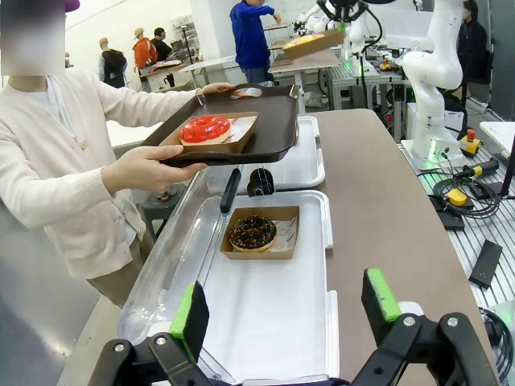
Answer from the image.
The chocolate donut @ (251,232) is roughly 9 cm across.
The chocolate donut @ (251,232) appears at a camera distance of 57 cm.
